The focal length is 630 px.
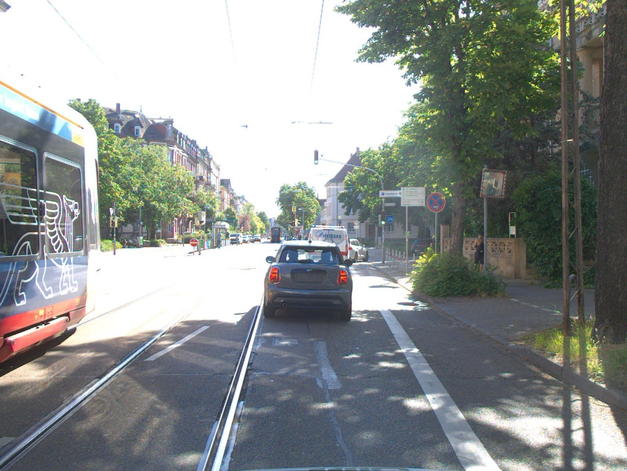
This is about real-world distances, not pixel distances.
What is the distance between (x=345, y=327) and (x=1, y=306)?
5.96 m

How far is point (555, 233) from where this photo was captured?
61.5 ft

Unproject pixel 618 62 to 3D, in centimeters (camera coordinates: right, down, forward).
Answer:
(407, -220, 833)

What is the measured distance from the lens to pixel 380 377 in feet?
23.2

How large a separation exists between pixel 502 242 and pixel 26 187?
19.9 metres

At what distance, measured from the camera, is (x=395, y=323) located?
38.8ft

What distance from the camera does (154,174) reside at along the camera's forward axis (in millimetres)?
75301

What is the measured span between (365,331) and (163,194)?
69165 mm

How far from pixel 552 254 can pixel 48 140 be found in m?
15.4

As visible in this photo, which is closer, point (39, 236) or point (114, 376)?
point (114, 376)

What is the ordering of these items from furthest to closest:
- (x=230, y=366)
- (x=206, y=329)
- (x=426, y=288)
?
(x=426, y=288) > (x=206, y=329) > (x=230, y=366)

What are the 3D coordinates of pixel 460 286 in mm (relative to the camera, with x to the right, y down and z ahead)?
(3972, 1318, 17030)

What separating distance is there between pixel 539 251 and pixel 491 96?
232 inches

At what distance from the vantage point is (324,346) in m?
9.08

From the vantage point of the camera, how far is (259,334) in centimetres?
994

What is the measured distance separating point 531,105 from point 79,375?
1416 cm

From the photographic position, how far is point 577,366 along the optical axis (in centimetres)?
757

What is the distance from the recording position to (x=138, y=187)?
69228 mm

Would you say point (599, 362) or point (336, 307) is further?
point (336, 307)

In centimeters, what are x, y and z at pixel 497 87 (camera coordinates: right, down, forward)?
(455, -347, 1550)

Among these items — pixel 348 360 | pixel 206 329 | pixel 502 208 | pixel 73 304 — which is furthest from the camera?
pixel 502 208

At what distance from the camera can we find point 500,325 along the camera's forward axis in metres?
11.6
